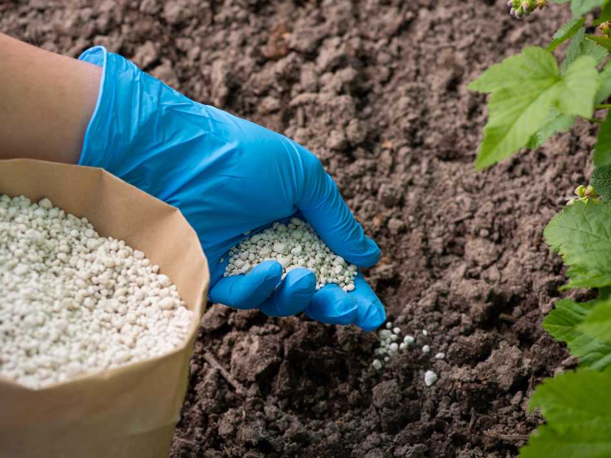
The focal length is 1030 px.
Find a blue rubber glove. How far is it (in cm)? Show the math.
Pixel: (227, 189)
Opposite edges: (81, 58), (384, 318)
Span in pixels = √((384 − 81)² + (318 − 58)²) = 399 px
True span ≈ 22.1 cm
Depth = focal length × true span ÷ span in pixels = 1030 × 22.1 ÷ 399 = 57.1 cm
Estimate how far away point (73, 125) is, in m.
0.54
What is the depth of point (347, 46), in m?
0.71
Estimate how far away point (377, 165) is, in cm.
67.3
